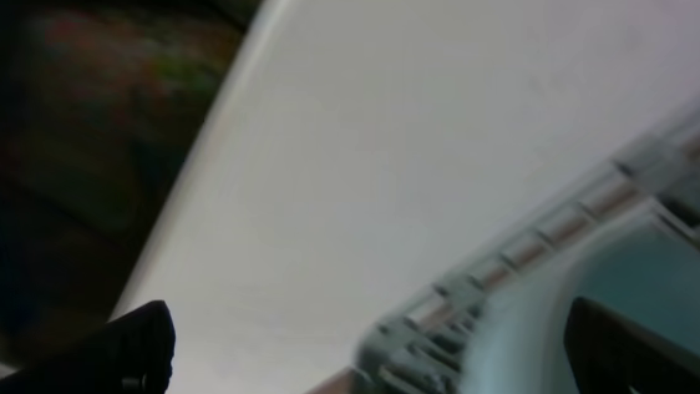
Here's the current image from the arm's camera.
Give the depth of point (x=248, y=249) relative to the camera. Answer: 0.558m
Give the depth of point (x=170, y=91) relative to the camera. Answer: 2.017m
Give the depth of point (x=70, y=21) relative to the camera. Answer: 1.941m
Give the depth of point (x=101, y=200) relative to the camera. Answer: 1.512m
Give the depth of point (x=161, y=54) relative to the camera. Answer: 2.135m
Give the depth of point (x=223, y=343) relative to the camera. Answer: 0.716m
